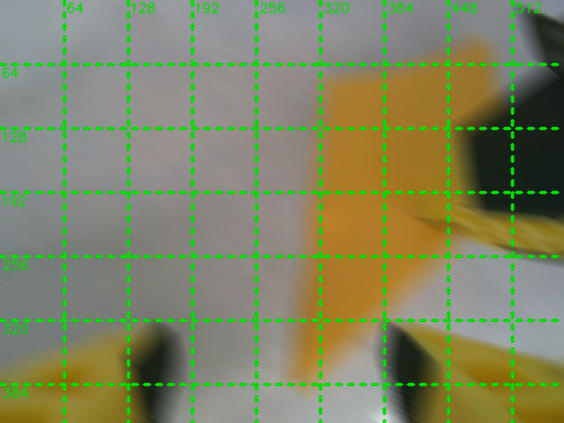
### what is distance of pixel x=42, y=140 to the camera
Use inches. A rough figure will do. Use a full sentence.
From the viewpoint of this photo, pixel x=42, y=140 is 7 inches away.

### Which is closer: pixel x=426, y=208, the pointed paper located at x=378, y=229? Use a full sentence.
Of pixel x=426, y=208 and the pointed paper located at x=378, y=229, the shallower in depth is pixel x=426, y=208.

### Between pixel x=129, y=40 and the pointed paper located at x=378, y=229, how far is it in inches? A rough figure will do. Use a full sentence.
The distance from the pointed paper located at x=378, y=229 to pixel x=129, y=40 is 7 inches.

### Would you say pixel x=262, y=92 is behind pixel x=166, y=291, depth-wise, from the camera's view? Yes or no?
yes

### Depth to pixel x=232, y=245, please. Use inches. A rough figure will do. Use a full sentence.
The estimated depth of pixel x=232, y=245 from the camera is 7 inches.

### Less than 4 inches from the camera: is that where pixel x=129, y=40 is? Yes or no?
no

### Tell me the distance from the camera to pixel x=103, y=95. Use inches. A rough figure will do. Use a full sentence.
The distance between the camera and pixel x=103, y=95 comes out to 7 inches.

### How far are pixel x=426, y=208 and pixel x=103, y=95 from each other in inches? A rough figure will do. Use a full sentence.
The real-world distance between pixel x=426, y=208 and pixel x=103, y=95 is approximately 7 inches.

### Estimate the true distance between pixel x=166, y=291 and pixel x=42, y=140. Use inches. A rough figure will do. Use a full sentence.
As the crow flies, pixel x=166, y=291 to pixel x=42, y=140 is 4 inches.

